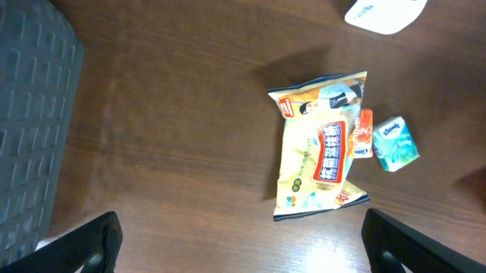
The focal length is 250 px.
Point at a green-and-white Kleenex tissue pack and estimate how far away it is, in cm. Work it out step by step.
Pixel: (393, 144)
Opposite edges: (382, 122), (404, 165)
Size in pixels = √((404 − 382)² + (165 − 122)²) = 48 px
Physical size ≈ 7.7 cm
Distance from the camera = focal length × physical size / size in pixels = 250 × 7.7 / 48 = 40.1 cm
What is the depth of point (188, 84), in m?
0.375
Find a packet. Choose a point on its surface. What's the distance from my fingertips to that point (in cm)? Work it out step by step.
Where the fingertips would meet: at (241, 224), depth ≈ 9.5 cm
Packet: at (320, 103), depth ≈ 33.1 cm
Ahead = object depth − fingertip depth = 33.1 − 9.5 = 23.6 cm
Right of the fingertips ≈ 10.3 cm
Down from the fingertips ≈ -7.9 cm
Distance = √(ahead² + right² + down²) = √(23.6² + 10.3² + (-7.9)²) = 26.9 cm
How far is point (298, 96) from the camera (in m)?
0.335
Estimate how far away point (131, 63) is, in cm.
36.5
